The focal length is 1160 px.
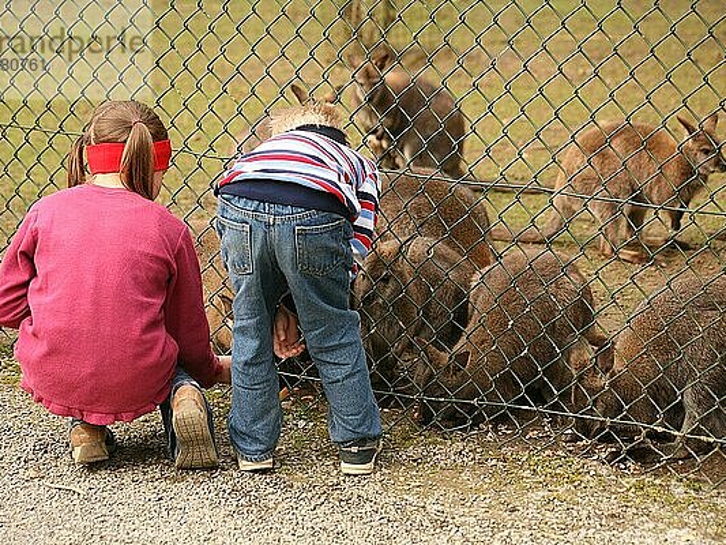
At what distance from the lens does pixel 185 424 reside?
12.8 feet

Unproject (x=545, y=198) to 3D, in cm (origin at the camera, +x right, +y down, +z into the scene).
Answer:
(136, -56, 871)

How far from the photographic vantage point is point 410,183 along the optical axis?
20.4 ft

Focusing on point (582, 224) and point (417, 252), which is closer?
point (417, 252)

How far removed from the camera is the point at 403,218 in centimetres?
592

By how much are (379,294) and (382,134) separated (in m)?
3.86

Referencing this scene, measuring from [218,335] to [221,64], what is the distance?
8.78 m

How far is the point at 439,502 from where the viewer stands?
12.8 feet

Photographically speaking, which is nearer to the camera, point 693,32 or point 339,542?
point 339,542

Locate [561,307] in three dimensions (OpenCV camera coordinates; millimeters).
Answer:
(865, 151, 5068)

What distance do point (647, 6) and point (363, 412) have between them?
13.5 meters

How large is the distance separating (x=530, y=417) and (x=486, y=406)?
189 mm

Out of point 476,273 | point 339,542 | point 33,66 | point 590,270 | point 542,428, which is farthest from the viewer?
point 33,66

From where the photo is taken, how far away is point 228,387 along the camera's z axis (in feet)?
16.1

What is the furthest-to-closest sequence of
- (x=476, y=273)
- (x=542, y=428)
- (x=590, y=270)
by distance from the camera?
(x=590, y=270), (x=476, y=273), (x=542, y=428)

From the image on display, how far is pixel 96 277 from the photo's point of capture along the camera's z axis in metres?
3.86

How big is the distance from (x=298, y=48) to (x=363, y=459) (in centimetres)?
1075

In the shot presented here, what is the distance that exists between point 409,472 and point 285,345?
63 centimetres

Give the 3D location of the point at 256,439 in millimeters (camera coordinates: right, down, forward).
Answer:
(-369, 580, 4041)

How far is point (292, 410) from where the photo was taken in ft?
15.4

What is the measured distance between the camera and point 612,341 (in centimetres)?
476

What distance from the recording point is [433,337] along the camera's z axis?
5119mm

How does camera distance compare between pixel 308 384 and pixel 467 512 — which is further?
pixel 308 384
